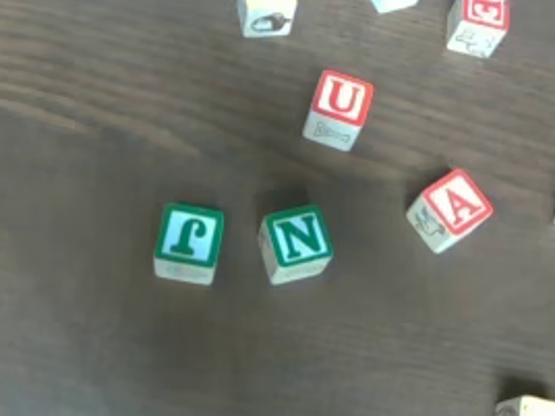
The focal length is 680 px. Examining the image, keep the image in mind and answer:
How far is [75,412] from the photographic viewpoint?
12.72 inches

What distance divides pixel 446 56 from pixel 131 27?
201 millimetres

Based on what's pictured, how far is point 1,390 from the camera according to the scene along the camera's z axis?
32.2 centimetres

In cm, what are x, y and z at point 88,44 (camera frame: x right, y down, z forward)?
(-11.4, -9.9, 40.1)

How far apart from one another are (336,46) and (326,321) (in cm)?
17.6

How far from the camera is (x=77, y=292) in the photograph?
1.129ft

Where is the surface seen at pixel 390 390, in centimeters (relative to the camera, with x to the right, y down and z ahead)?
(5.7, 9.2, 34.6)

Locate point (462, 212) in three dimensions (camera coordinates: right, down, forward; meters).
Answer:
(0.098, 0.002, 0.356)

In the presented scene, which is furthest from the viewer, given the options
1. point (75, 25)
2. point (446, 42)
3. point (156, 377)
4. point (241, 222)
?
point (446, 42)

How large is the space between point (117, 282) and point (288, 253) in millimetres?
90

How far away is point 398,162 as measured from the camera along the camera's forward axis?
15.62 inches

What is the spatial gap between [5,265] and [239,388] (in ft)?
0.438

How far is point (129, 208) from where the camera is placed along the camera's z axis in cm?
36.5

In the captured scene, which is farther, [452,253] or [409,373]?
[452,253]

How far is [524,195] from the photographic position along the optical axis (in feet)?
1.313

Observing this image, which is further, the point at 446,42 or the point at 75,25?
the point at 446,42

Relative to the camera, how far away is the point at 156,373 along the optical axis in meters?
0.334

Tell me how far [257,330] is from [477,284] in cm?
12.4

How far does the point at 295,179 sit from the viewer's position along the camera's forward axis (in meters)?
0.384

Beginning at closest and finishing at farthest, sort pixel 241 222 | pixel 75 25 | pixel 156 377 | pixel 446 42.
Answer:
pixel 156 377 < pixel 241 222 < pixel 75 25 < pixel 446 42

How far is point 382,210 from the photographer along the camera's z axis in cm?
38.4

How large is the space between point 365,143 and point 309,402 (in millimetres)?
151

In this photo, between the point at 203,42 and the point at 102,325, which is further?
the point at 203,42
